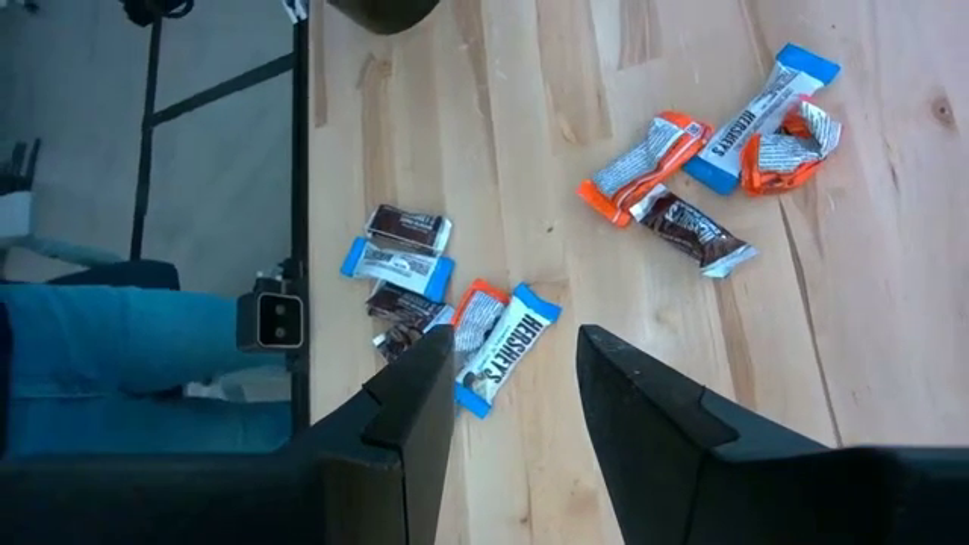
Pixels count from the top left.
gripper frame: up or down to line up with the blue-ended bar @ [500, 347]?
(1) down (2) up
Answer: (1) down
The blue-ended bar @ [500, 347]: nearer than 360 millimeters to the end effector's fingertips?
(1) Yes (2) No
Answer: (1) Yes
